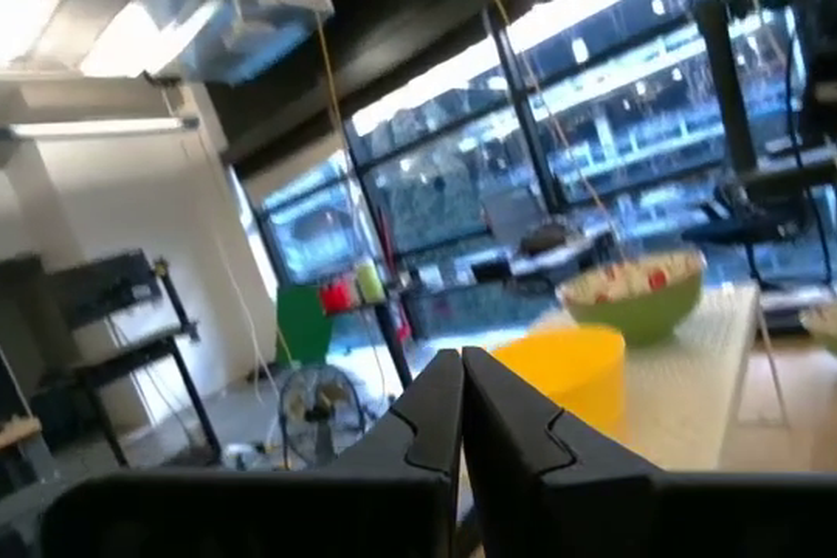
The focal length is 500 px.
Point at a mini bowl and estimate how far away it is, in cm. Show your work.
Position in the image: (634, 295)
Edges: (573, 317), (701, 286)
Apparent size = √((701 − 573)² + (317 − 286)²) = 132 px
True size ≈ 10.2 cm
Depth = focal length × true size ÷ apparent size = 500 × 10.2 ÷ 132 = 38.6 cm
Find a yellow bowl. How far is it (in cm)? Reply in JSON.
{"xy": [569, 358], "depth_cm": 35.5}
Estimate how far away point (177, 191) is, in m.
4.33
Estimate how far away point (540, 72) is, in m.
3.14
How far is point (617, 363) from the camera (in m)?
0.29
